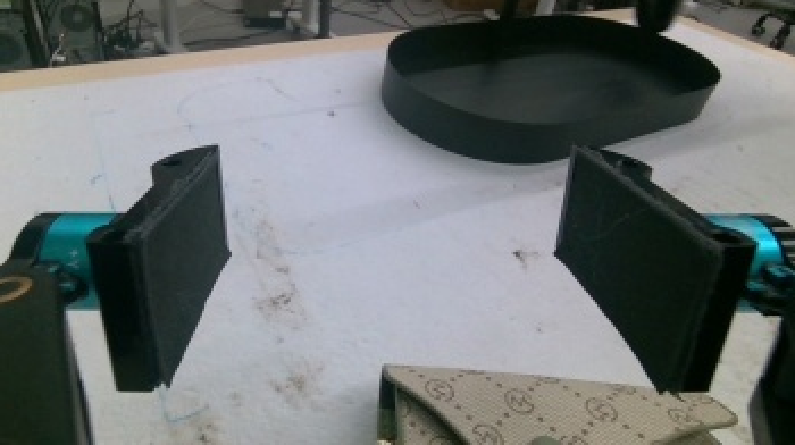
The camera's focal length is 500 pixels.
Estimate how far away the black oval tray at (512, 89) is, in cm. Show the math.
True size ≈ 24.5 cm
Edges: (382, 89), (712, 89)
Apparent size = 712 - 382 = 330 px
Distance from the camera = focal length * true size / apparent size = 500 * 24.5 / 330 = 37.1 cm
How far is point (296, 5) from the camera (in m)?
2.18
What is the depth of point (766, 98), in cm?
43.7
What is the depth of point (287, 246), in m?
0.23
